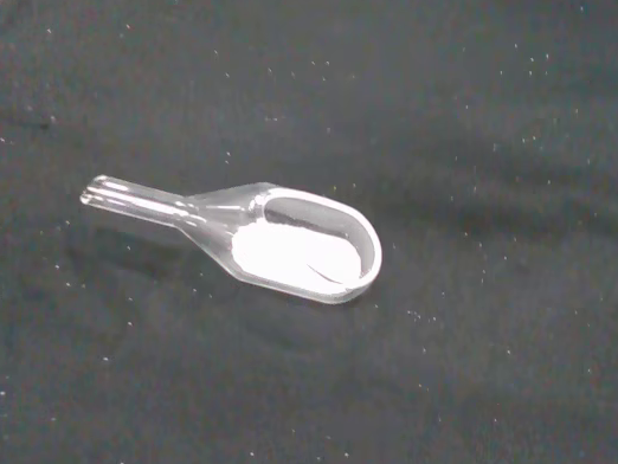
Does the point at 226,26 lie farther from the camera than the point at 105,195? yes
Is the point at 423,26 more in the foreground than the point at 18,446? no
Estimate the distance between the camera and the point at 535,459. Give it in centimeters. 23 centimetres
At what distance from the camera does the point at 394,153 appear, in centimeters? 30 centimetres
